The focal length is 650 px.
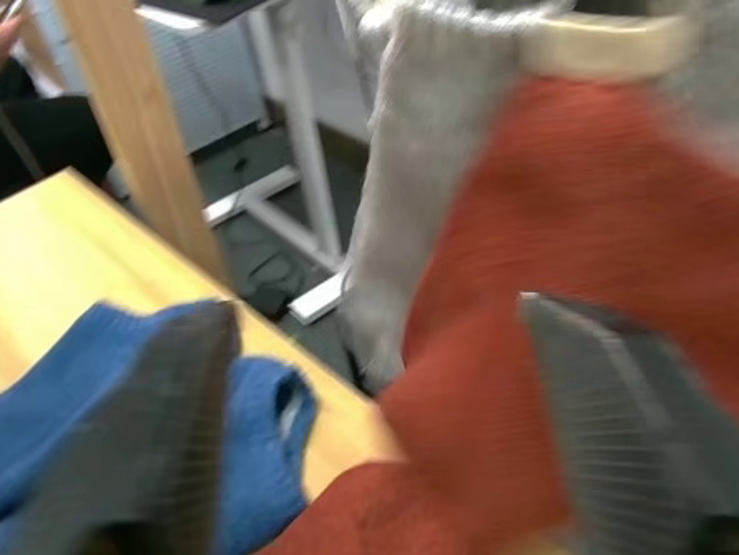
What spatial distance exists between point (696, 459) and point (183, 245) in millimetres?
460

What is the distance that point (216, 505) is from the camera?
0.254 ft

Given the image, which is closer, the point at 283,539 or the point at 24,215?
the point at 283,539

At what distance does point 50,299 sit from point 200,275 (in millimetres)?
95

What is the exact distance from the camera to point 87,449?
0.066 meters

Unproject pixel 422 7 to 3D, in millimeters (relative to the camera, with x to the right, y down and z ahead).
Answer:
(12, -62, 146)

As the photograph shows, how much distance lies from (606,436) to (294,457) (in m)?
0.214

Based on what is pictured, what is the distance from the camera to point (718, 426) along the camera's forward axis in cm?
7.1

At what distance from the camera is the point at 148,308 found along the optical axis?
1.201ft

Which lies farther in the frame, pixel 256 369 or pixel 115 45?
pixel 115 45

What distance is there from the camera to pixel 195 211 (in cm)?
48.5

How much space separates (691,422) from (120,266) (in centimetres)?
38.8

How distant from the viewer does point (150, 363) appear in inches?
3.14

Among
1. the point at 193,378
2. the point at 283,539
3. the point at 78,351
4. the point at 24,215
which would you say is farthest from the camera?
the point at 24,215

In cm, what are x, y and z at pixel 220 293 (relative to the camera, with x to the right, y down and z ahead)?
(-8.7, 0.9, 37.2)

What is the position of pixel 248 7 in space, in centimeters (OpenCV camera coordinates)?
(-17.3, -38.6, 89.9)

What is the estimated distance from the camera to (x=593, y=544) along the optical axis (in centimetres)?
7.7

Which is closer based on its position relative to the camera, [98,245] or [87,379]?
[87,379]

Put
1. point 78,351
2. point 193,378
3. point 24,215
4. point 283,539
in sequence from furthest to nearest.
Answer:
point 24,215 → point 78,351 → point 283,539 → point 193,378

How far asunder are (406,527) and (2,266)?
334 millimetres

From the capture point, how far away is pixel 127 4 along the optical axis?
0.391 meters

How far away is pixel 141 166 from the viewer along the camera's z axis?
1.463ft

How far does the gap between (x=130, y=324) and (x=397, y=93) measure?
0.234 meters
